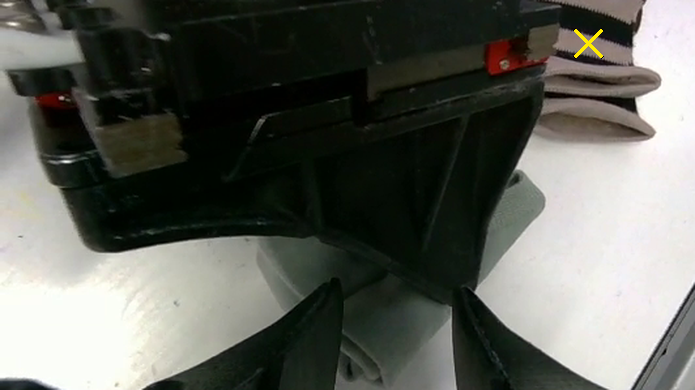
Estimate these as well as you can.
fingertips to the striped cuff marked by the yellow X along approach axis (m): 0.125
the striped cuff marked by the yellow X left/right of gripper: right
